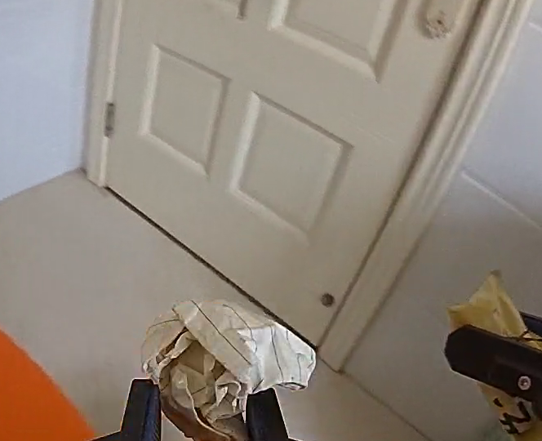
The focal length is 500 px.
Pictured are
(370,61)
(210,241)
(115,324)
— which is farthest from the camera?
(210,241)

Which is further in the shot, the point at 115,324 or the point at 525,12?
the point at 115,324

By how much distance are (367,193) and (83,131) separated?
0.87 metres

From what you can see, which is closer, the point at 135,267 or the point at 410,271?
the point at 410,271

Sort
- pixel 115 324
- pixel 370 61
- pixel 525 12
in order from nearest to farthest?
1. pixel 525 12
2. pixel 370 61
3. pixel 115 324

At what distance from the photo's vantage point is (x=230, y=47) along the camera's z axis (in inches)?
42.30

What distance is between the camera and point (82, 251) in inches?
49.27

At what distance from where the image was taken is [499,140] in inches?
32.44

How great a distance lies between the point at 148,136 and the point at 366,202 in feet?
2.07

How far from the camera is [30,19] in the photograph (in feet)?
3.50

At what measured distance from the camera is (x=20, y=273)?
112.8cm

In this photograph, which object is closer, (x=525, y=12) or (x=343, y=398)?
(x=525, y=12)

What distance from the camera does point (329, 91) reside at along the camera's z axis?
0.98m

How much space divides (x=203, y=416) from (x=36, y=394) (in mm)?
188

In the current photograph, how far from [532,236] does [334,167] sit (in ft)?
1.38

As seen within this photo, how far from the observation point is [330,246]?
1.12 m

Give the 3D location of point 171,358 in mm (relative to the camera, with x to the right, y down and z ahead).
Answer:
(-22, 31, 110)

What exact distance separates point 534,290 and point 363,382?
0.51 m

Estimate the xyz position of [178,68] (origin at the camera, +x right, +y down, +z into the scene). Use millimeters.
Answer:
(-215, -369, 1185)

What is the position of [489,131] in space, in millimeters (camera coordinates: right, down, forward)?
(383, -158, 829)

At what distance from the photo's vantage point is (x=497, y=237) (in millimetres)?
884

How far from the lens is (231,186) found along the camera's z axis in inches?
48.25

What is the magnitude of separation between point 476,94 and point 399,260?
1.223ft
